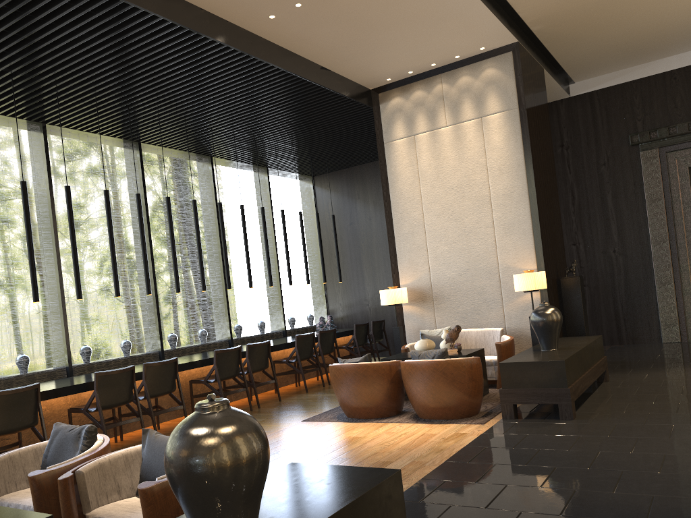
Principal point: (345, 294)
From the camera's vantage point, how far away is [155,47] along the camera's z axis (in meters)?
5.96

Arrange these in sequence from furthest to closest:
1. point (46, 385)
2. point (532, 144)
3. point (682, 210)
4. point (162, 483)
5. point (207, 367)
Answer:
point (682, 210)
point (207, 367)
point (532, 144)
point (46, 385)
point (162, 483)

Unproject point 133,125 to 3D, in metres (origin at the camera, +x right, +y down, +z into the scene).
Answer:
(-2.91, -2.32, 8.19)

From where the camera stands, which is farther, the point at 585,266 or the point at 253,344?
the point at 585,266

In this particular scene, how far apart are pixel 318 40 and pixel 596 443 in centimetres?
507

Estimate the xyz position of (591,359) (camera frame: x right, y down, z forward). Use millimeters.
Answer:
(2514, 669, 6106)

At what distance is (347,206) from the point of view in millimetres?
12367

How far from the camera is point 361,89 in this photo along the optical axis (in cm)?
827

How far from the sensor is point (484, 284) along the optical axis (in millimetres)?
7800

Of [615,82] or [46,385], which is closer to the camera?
[46,385]

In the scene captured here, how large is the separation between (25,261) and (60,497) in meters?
5.33

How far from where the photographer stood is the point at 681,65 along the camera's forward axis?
9076 mm

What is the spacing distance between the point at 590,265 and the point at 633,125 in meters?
2.30

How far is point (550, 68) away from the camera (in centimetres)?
880

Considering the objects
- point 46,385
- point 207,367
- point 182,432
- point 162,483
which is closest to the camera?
point 182,432

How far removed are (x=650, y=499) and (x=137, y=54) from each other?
593 centimetres

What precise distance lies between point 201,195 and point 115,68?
3.79m

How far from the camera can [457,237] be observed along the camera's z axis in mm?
7960

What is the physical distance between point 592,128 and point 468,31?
12.8 feet

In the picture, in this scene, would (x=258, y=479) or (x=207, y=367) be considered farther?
(x=207, y=367)

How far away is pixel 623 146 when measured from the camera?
956cm

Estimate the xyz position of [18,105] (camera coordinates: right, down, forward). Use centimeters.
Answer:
(-389, -224, 710)

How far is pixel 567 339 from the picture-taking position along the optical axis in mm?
6708
